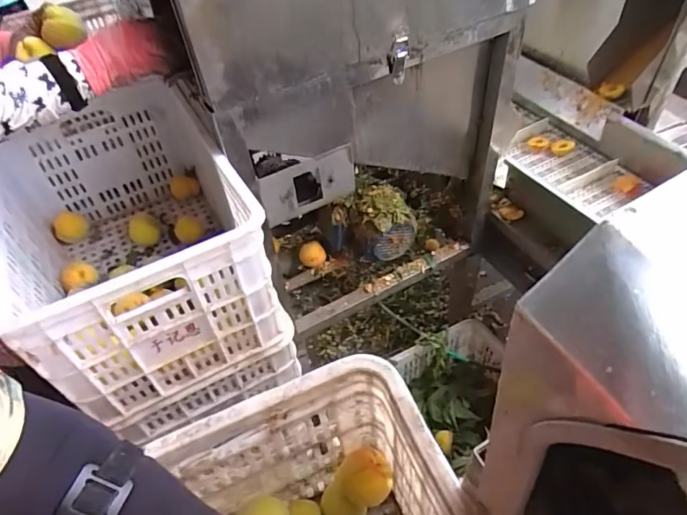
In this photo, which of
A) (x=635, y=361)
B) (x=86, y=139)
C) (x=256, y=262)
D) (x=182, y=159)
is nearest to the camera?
(x=635, y=361)

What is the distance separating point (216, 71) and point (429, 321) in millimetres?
1250

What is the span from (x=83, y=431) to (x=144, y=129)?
0.77 m

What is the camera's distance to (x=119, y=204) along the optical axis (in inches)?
41.14

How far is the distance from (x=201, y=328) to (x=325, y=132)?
392mm

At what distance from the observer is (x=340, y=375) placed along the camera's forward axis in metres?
0.47

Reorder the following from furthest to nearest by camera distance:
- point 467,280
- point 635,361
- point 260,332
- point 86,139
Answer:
point 467,280 > point 86,139 > point 260,332 > point 635,361

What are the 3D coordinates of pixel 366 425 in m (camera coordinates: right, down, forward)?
(0.028, 0.201, 0.559)

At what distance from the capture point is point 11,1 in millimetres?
2012

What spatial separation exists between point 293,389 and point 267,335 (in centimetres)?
35.7

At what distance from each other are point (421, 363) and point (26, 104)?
1.15m

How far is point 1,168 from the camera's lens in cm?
85.1

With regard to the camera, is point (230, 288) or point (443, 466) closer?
point (443, 466)

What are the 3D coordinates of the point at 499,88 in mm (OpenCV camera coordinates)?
(336, -365, 1019)

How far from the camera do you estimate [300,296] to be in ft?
6.05

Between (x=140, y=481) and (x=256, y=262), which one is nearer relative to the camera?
(x=140, y=481)

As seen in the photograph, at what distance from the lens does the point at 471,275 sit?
1.80 m

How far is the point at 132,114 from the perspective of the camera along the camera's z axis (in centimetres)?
94.2

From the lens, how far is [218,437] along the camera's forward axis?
448 mm

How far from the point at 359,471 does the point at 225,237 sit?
333mm

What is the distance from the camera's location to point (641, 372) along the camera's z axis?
14.1cm

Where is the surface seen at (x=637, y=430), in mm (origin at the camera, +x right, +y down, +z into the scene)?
(85, 50, 138)

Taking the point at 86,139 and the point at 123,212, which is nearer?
the point at 86,139
